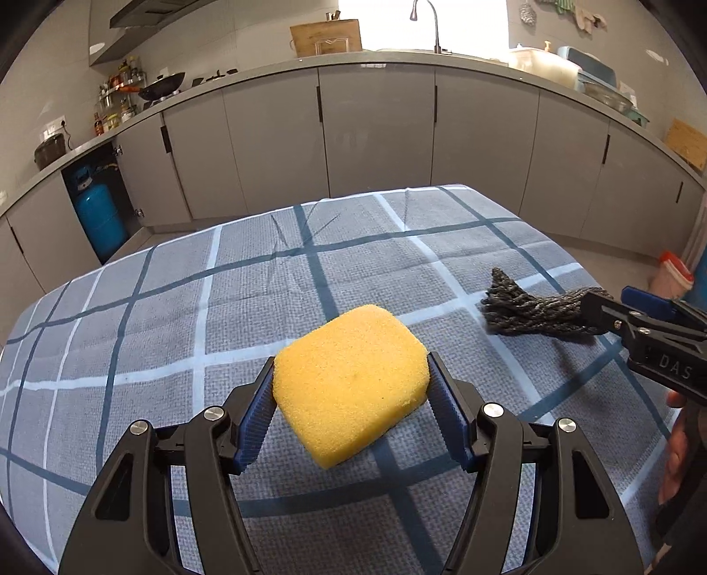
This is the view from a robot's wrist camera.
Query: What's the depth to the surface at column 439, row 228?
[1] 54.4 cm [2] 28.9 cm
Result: 2
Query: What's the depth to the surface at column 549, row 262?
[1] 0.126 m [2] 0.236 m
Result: 2
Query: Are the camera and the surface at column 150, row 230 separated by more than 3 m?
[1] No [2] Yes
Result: 1
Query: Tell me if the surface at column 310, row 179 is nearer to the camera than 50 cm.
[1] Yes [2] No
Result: 2
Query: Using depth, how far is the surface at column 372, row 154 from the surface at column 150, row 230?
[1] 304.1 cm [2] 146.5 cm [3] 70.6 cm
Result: 2
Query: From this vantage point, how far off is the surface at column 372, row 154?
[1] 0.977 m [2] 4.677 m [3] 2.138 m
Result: 1
